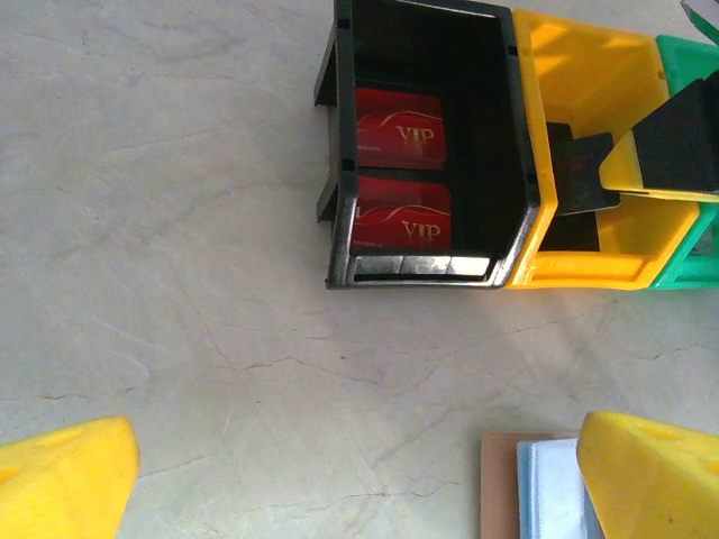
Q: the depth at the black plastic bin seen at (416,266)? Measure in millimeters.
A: 271mm
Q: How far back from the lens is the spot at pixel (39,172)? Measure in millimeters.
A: 268mm
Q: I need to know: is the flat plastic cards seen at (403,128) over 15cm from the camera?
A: yes
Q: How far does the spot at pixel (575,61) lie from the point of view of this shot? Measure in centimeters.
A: 32.6cm
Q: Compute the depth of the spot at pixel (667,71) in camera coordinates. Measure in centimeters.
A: 31.4cm
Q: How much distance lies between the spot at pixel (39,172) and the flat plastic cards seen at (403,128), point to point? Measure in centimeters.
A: 24.2cm
